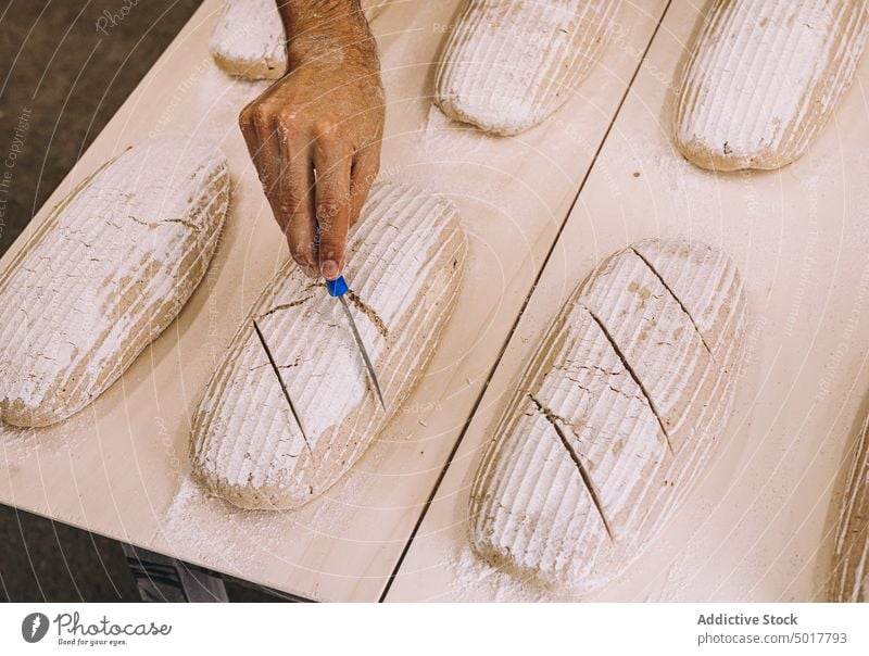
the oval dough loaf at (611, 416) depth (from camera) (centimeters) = 83.3
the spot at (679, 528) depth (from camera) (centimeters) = 83.5
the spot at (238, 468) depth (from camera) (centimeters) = 85.7
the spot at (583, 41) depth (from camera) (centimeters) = 100.0
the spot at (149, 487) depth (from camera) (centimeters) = 90.1
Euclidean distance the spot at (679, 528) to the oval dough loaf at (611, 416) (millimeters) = 90
